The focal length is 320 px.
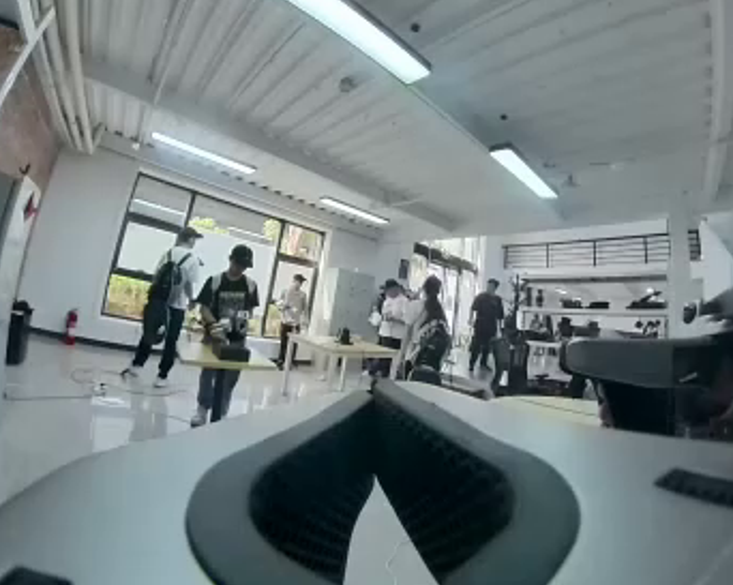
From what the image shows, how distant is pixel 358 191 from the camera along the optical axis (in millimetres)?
4026

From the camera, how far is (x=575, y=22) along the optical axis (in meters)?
1.21

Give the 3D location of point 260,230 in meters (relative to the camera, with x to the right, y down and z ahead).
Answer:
(-1.877, -1.059, 5.436)

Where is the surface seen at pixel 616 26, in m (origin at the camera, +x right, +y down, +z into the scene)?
(1.446, -1.418, 1.142)

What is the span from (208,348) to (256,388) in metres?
1.88

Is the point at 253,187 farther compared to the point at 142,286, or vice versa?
the point at 253,187

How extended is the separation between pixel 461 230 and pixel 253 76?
3.75 meters

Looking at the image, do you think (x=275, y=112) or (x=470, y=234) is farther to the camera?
(x=470, y=234)

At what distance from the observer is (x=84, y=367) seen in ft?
9.44

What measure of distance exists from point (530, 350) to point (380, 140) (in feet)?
9.18

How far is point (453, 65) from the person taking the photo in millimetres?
1772

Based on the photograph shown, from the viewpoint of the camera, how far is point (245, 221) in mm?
5263

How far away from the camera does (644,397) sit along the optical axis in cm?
18.3

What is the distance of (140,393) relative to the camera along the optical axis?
275.4 cm

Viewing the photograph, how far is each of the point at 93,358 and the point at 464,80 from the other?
15.756ft

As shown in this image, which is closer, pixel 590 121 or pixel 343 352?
pixel 590 121

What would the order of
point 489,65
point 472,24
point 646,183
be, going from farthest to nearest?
1. point 646,183
2. point 489,65
3. point 472,24

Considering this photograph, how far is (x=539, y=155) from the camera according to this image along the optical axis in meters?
2.73

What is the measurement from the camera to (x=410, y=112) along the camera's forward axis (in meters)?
2.43

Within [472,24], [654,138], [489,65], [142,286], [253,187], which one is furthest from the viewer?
[253,187]

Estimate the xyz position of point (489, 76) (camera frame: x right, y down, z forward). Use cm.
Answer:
(86.9, -146.0, 181.0)

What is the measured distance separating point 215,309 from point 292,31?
2124mm

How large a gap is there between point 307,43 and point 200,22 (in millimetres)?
785
